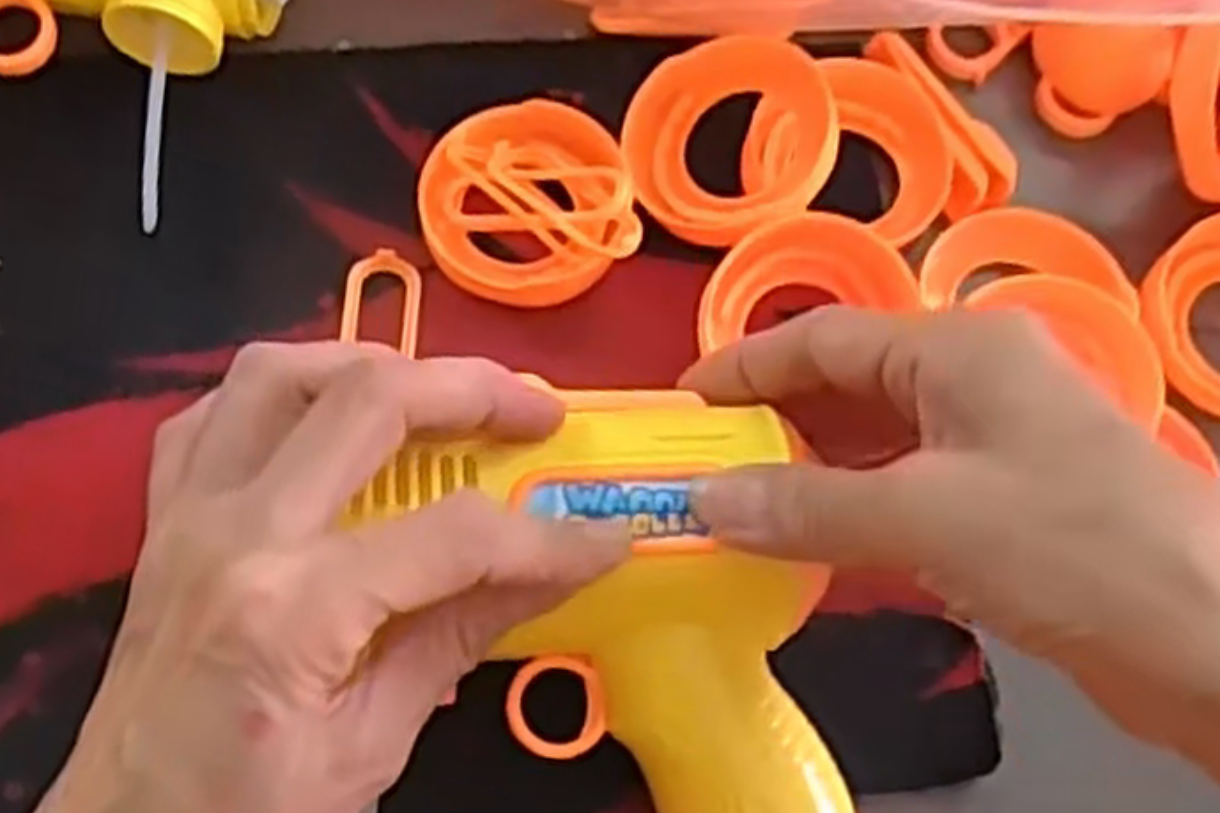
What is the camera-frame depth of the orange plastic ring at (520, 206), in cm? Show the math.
Edges: (418, 216), (638, 217)
Actual size across the view ≈ 6.0 cm
Size in pixels = √((638 − 418)² + (217 − 216)²) = 220 px
Focal length ≈ 1340 px
Depth = focal length × actual size ÷ size in pixels = 1340 × 6.0 ÷ 220 = 36.5 cm
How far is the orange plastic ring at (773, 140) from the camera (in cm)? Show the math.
Edges: (621, 137), (840, 137)
Actual size across the view ≈ 6.1 cm
Size in pixels = 840 − 621 = 219 px
Depth = focal length × actual size ÷ size in pixels = 1340 × 6.1 ÷ 219 = 37.3 cm
